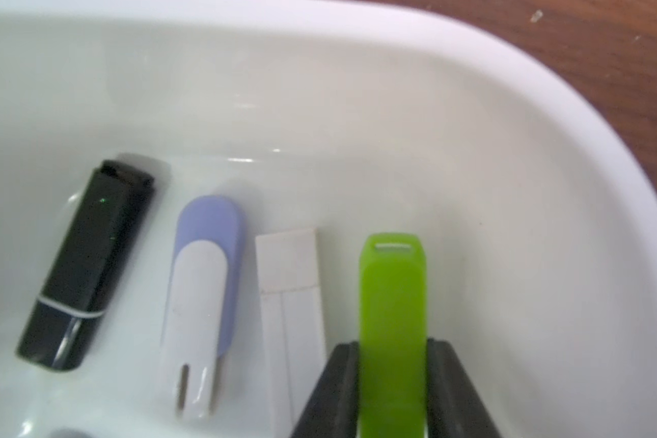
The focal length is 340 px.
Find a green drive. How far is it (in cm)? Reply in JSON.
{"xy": [393, 295], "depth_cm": 8.4}
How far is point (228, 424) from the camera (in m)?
0.111
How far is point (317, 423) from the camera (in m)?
0.070
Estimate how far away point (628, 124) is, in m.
0.127
